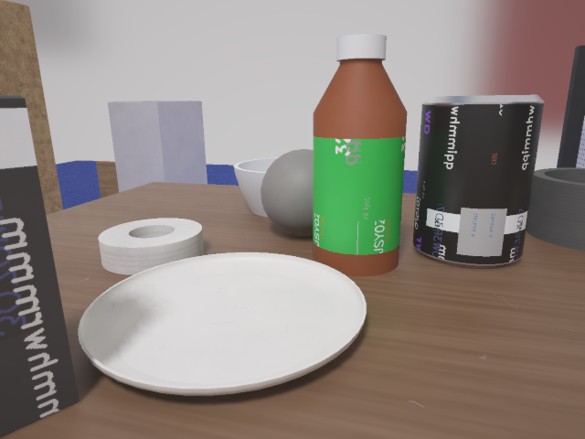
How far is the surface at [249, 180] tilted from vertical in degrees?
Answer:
13°
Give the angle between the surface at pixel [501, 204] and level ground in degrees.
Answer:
90°
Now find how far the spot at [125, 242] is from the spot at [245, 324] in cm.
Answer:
12 cm
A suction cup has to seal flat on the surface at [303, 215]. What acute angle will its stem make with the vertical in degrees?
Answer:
74°
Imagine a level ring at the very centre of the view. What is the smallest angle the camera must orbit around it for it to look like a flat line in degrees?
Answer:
16°
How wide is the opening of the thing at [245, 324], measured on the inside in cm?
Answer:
14 cm
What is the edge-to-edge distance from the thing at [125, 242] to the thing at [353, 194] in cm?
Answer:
8 cm
